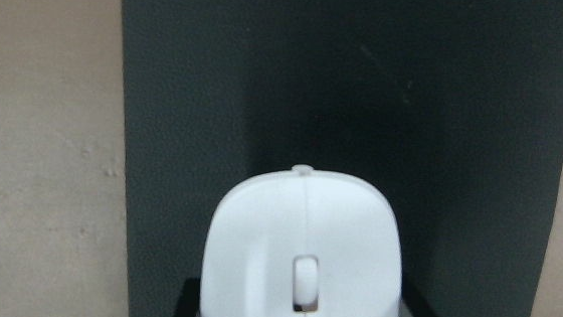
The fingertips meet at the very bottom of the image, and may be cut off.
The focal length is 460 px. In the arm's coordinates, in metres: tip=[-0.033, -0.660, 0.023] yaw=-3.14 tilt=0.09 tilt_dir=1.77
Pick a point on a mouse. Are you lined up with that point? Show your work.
Mouse: at (302, 277)
Going straight down, the gripper lands at: (295, 302)
Error right in the picture ≈ 0.000 m
Error up in the picture ≈ 0.022 m
Picture right, in the arm's axes = (cos(yaw), sin(yaw)) = (cos(-3.14), sin(-3.14)) = (-1.000, -0.002)
Picture up, in the arm's axes = (-sin(yaw), cos(yaw)) = (0.002, -1.000)
Move = error right × picture right + error up × picture up = 0.000 × (-1.000, -0.002) + 0.022 × (0.002, -1.000) = (0.000, -0.022) m
New position = tip + move = (-0.033, -0.660) + (0.000, -0.022) = (-0.033, -0.682) m
Distance to move = √(0.000² + (-0.022)²) = 0.022 m
Lined up (within 0.02 m)? 0.022 ≥ 0.02, so no
